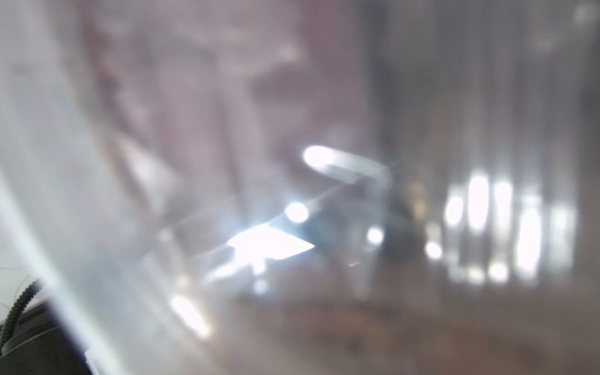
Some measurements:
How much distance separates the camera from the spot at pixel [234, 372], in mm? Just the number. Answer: 288
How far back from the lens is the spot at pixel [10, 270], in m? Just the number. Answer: 0.625
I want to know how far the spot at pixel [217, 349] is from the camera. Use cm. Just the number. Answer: 30.7
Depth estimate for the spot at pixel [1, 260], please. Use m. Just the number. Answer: 0.608
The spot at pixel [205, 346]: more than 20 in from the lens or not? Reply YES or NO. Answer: NO
